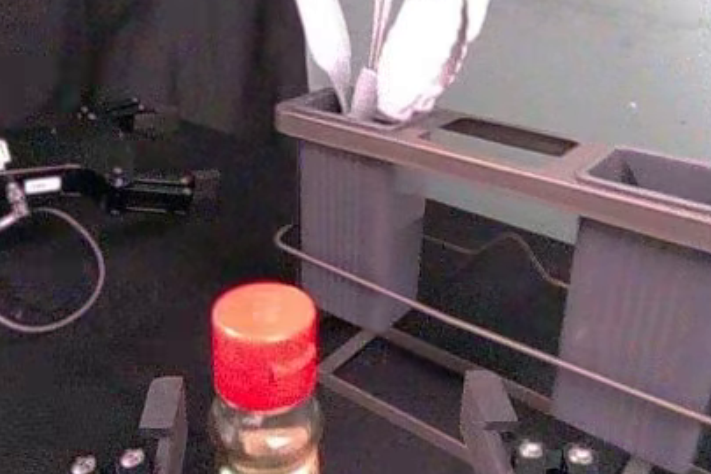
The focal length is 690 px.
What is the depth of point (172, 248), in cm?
55.0
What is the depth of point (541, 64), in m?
0.852
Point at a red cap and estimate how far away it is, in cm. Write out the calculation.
Position in the image: (264, 323)
Edges: (265, 283), (265, 409)
Size in pixels = 409 - 283 = 126 px
True size ≈ 3.5 cm
Depth = focal length × true size / size in pixels = 690 × 3.5 / 126 = 19.2 cm
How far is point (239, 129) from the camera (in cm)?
107.5
